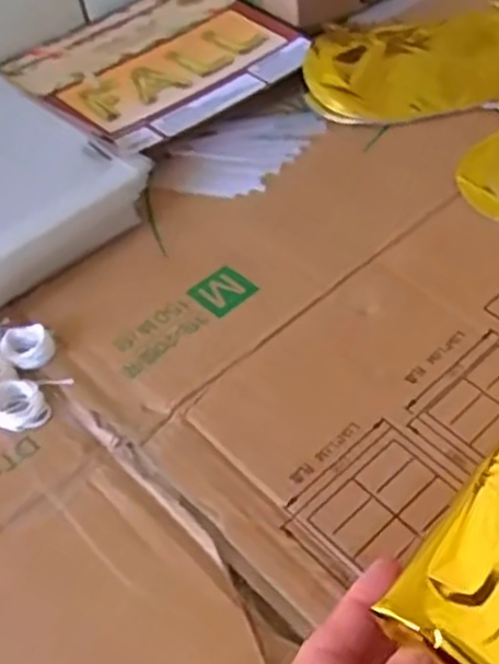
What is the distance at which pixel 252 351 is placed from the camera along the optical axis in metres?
0.47

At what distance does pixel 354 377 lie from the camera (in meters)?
0.45

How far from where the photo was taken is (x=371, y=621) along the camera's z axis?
0.872 ft

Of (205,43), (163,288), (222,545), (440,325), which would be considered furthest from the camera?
(205,43)

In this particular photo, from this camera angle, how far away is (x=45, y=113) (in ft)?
1.99

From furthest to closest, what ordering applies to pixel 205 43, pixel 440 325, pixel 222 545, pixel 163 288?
1. pixel 205 43
2. pixel 163 288
3. pixel 440 325
4. pixel 222 545

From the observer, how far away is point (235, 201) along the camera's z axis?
1.836 ft

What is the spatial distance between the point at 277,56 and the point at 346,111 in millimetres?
83

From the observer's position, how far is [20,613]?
393 mm

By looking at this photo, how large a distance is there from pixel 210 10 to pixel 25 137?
209 mm

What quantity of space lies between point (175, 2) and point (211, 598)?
533 millimetres

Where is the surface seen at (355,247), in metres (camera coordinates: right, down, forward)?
(0.068, -0.054, 0.517)

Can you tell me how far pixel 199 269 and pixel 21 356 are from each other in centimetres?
11.9

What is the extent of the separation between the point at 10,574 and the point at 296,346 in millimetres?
190

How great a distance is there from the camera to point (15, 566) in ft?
1.34

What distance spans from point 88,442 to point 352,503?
0.479ft

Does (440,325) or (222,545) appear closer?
(222,545)

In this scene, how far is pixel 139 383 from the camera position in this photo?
46.7cm

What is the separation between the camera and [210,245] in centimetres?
53.6

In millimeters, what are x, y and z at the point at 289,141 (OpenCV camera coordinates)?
(30, -138, 593)

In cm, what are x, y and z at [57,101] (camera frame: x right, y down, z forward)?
(-14.1, -17.2, 63.1)

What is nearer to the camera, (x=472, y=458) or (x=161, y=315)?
(x=472, y=458)

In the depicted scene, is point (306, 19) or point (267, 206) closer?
point (267, 206)
